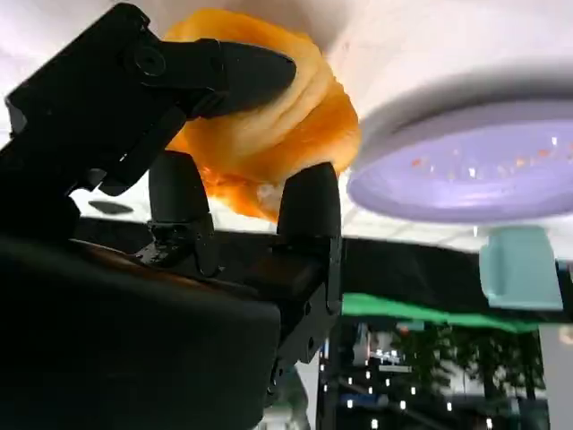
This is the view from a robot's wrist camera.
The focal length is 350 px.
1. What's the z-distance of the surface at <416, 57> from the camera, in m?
0.159 m
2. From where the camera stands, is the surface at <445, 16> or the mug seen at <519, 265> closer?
The surface at <445, 16>
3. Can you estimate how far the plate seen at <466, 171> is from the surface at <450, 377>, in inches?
173.1 in
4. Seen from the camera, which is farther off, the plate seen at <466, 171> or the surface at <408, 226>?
The surface at <408, 226>
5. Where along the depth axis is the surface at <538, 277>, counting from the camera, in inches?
15.8 in
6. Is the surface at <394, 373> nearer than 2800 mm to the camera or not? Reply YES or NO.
NO
